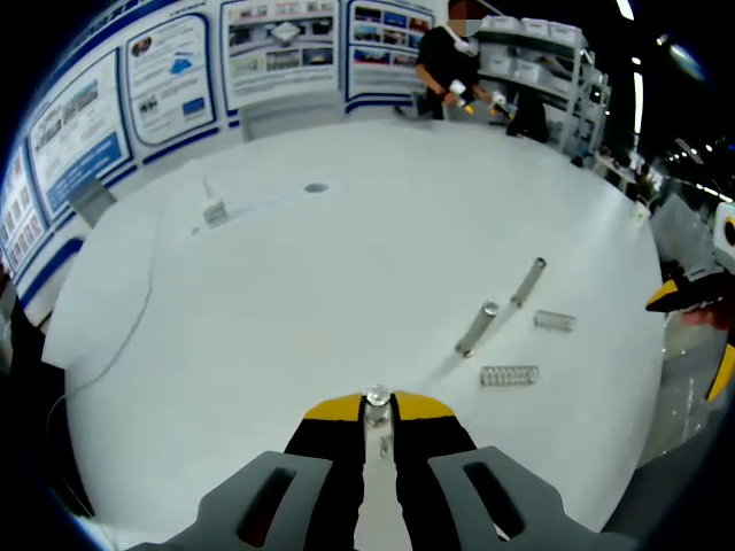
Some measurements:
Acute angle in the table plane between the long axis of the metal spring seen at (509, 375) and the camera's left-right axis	7 deg
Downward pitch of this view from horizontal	46 deg
